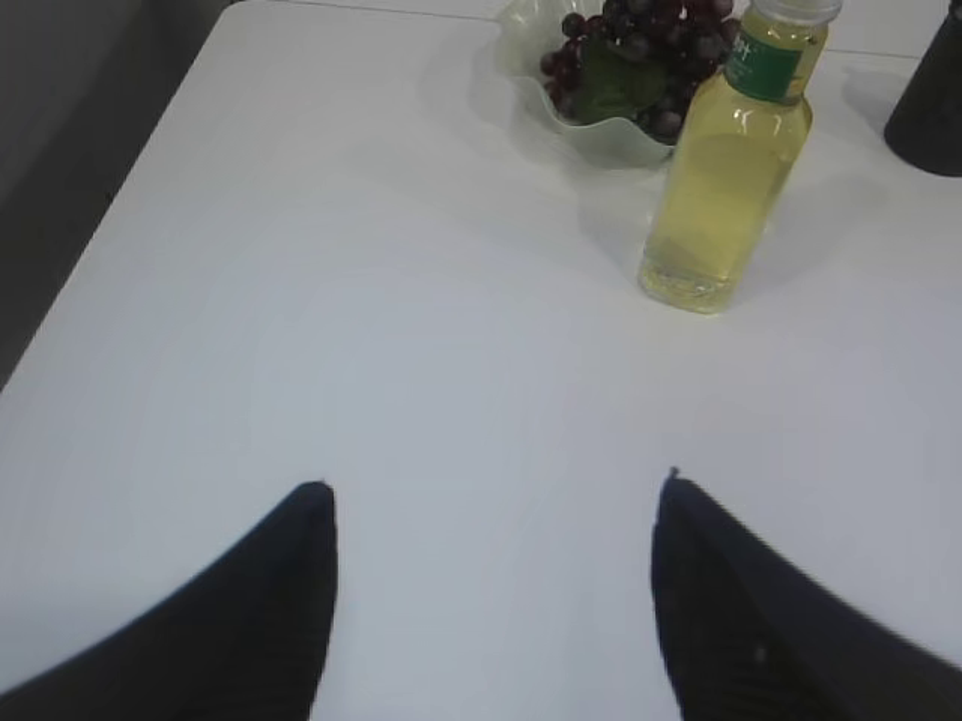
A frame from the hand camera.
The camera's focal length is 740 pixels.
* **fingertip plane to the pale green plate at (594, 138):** 44.2 centimeters
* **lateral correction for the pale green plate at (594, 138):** right
